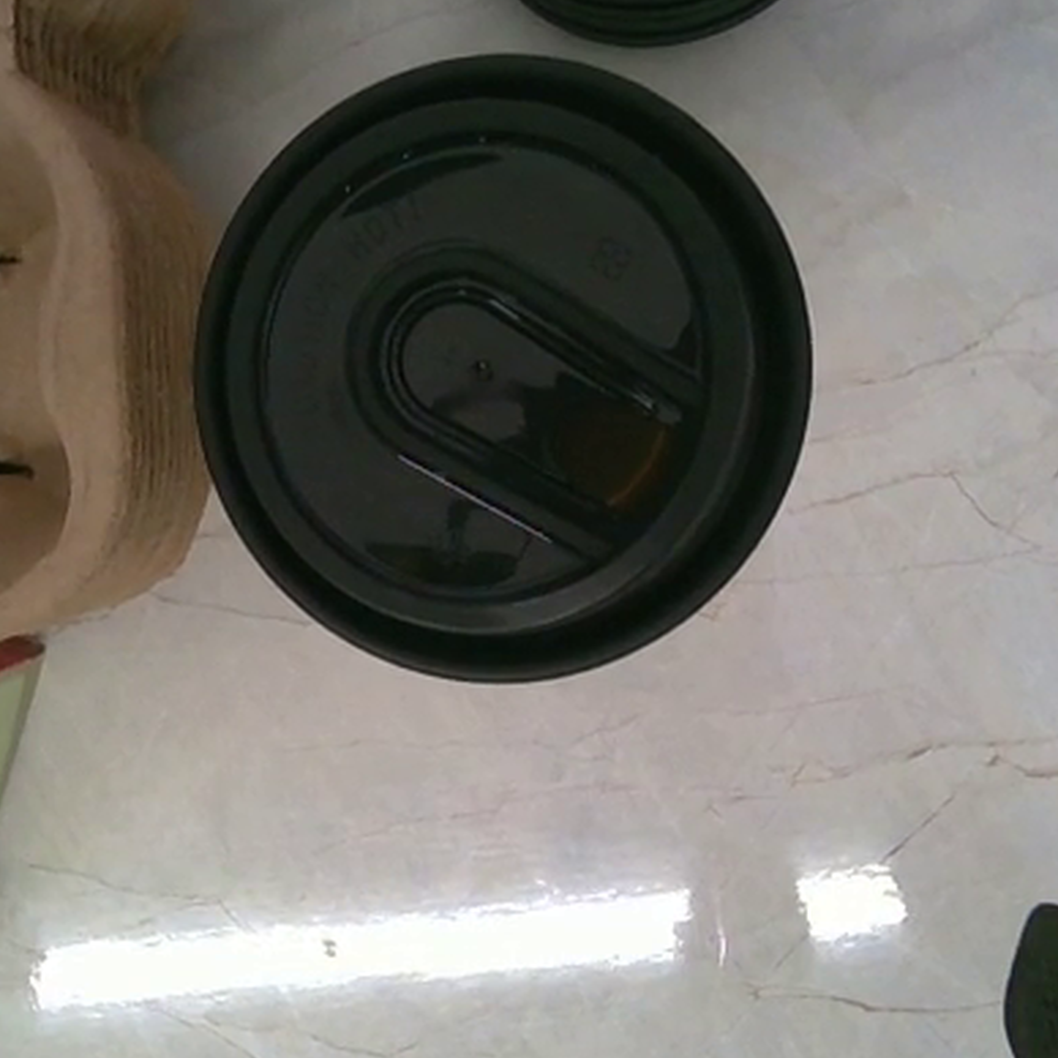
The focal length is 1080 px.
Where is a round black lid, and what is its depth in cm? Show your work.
Pixel: (505, 358)
Edges: (504, 55), (504, 680)
Apparent size = 680 − 55 = 625 px
Real size ≈ 8.7 cm
Distance = focal length × real size / apparent size = 1080 × 8.7 / 625 = 15.0 cm
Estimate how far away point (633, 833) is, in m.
0.27
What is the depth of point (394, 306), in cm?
14.5
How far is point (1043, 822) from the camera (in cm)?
25.9
